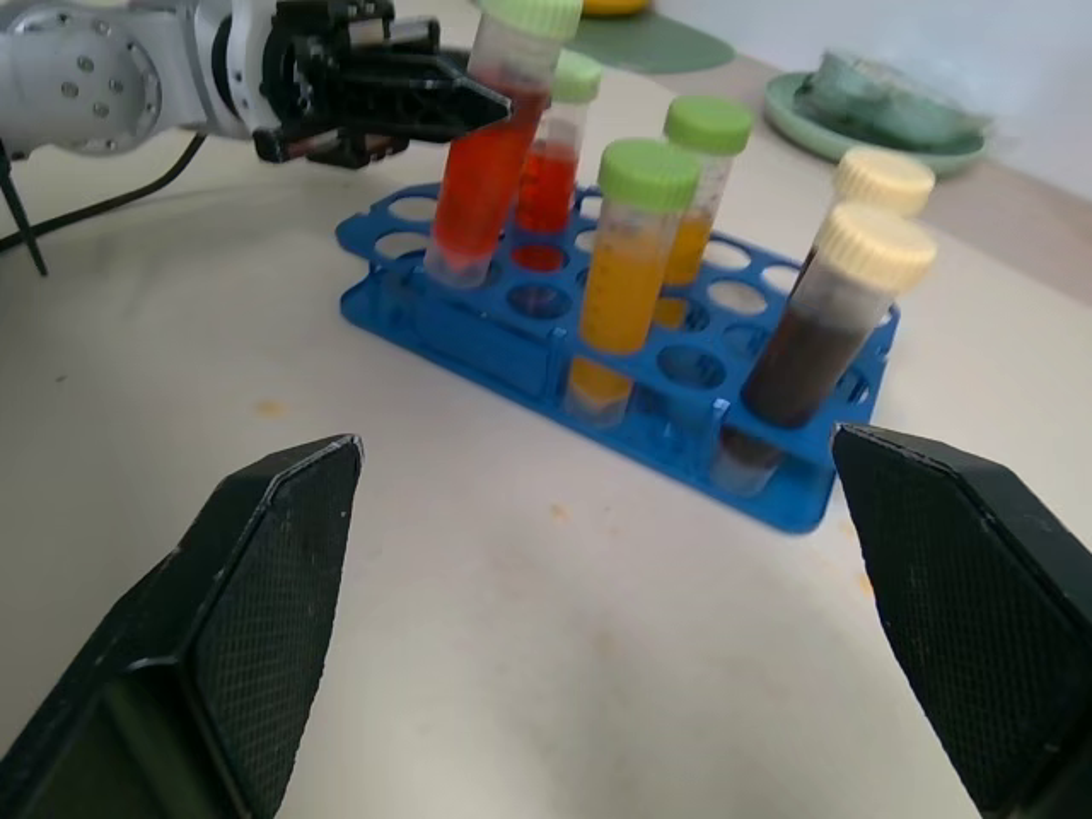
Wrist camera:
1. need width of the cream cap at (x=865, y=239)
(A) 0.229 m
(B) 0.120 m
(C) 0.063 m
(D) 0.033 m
(D) 0.033 m
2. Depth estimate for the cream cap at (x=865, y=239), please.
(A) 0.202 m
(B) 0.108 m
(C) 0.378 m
(A) 0.202 m
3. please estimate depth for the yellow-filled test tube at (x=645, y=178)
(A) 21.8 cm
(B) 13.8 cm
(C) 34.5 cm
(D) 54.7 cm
(A) 21.8 cm
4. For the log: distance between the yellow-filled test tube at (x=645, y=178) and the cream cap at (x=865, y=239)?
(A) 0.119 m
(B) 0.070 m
(B) 0.070 m
